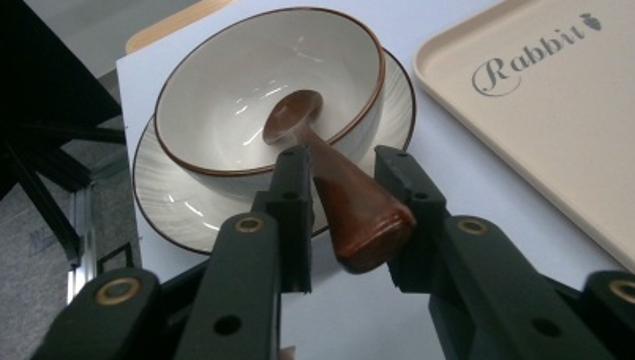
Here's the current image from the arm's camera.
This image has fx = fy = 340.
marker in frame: NO
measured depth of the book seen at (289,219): not in this picture
white bowl in frame: YES
white plate (x, y): (166,199)
